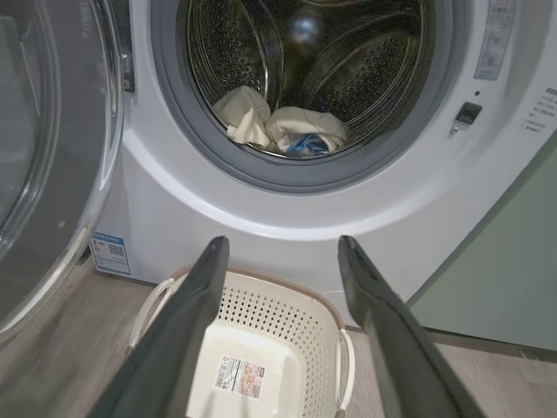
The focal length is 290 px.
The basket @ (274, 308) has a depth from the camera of 530 millimeters.
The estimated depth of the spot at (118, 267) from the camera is 563 millimeters.
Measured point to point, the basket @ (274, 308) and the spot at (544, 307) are 498 millimeters apart.
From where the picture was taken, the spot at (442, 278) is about 472 millimeters away.
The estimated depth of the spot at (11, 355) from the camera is 472 millimeters.
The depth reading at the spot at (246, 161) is 420 millimeters.
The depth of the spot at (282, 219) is 447 millimeters.
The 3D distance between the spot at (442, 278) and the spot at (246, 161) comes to 377 millimeters.
